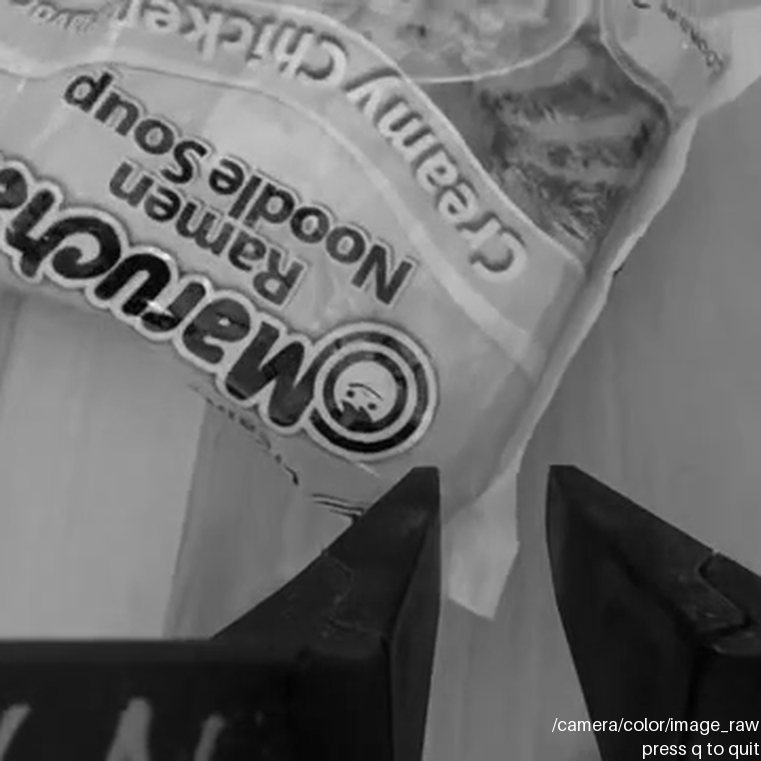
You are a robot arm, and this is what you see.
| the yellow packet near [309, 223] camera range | 11.6 cm |
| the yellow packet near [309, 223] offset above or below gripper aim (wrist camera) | Up 4.2 cm |
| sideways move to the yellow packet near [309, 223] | Left 3.2 cm |
